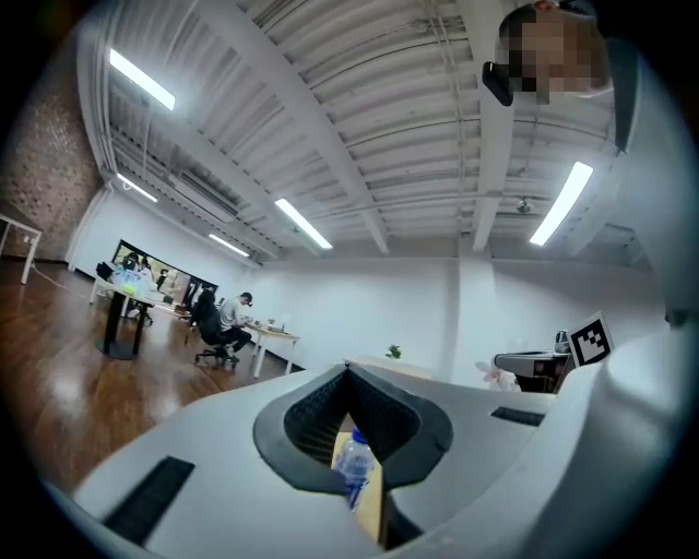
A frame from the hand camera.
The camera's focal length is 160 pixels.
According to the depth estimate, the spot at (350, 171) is 1.65 m from the camera.
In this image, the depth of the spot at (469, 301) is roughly 2.02 m.
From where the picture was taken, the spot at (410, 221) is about 2.46 m away.
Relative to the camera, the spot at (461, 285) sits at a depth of 2.14 m.
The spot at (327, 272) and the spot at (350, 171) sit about 2.26 m from each other.
